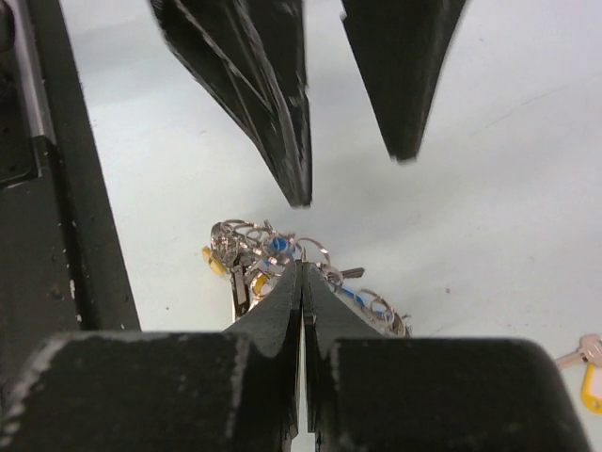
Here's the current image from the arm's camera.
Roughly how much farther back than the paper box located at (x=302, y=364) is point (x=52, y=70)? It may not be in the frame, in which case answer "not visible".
not visible
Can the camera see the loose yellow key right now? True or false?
true
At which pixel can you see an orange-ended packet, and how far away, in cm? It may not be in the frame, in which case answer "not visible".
not visible
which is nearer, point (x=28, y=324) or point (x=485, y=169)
point (x=28, y=324)
